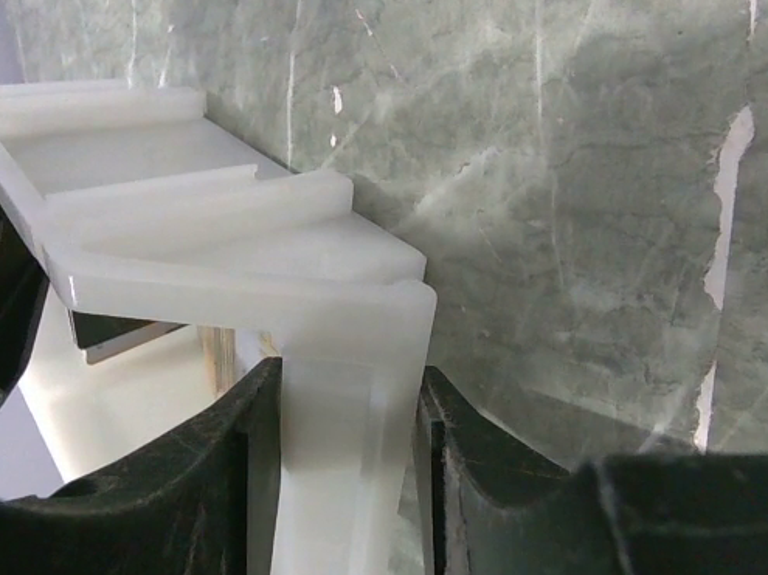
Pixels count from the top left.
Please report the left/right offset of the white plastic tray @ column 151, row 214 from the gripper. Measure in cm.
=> left 4.7
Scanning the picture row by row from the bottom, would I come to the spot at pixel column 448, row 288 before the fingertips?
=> no
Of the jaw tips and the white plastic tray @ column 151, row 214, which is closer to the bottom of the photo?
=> the jaw tips
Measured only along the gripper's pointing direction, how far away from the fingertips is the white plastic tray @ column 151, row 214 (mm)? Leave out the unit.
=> 18
